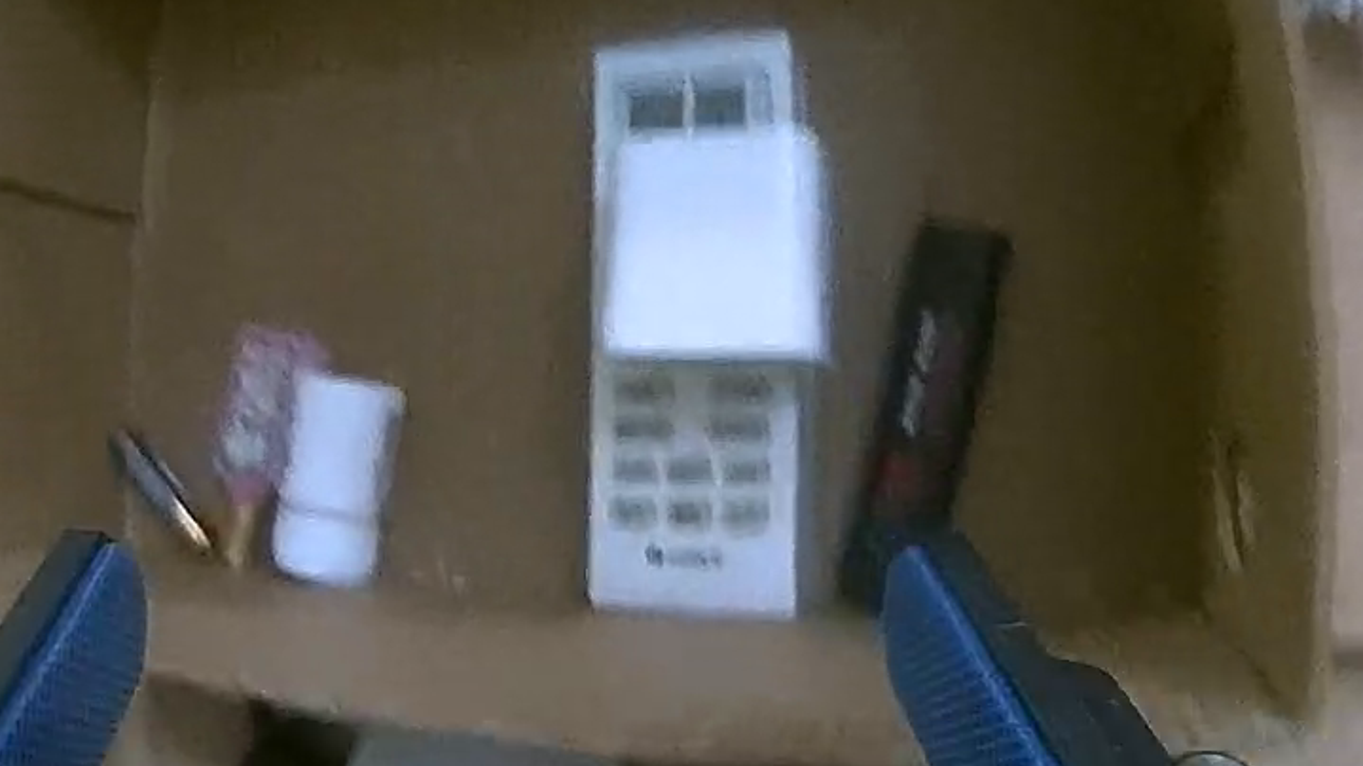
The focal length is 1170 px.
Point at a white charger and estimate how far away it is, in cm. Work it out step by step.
Location: (715, 247)
Endpoints: (713, 133), (713, 361)
Size in the image = 361 - 133 = 228 px
Real size ≈ 4.2 cm
Distance from the camera = focal length · real size / size in the image = 1170 · 4.2 / 228 = 21.6 cm
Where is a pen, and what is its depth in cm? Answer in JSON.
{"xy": [162, 488], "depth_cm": 29.7}
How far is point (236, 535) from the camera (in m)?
0.285
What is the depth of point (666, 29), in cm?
26.9
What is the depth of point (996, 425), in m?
0.224
